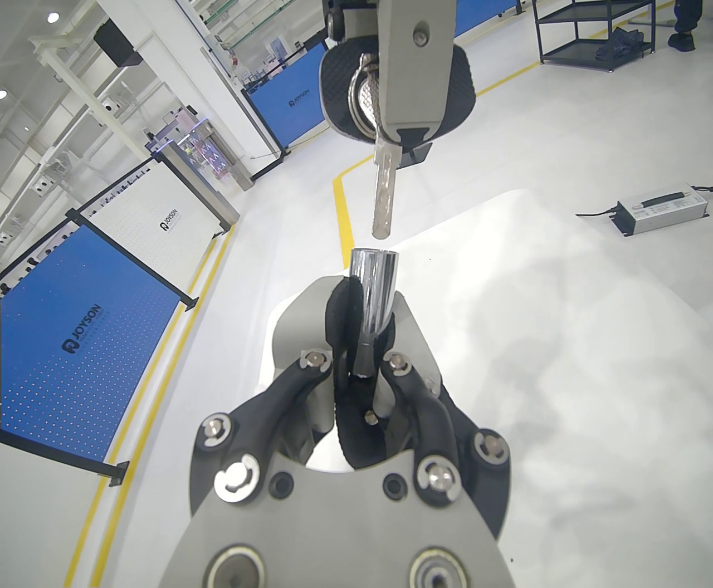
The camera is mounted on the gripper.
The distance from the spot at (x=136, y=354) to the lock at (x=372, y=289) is 248.4 cm.
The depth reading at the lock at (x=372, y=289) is 10.9 cm.
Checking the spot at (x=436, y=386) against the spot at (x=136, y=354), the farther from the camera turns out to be the spot at (x=136, y=354).
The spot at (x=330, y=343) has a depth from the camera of 10.2 cm.
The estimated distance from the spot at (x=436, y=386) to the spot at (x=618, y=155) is 184.3 cm.
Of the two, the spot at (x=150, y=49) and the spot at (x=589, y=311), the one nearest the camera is the spot at (x=589, y=311).
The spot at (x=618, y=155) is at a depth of 117.3 cm.
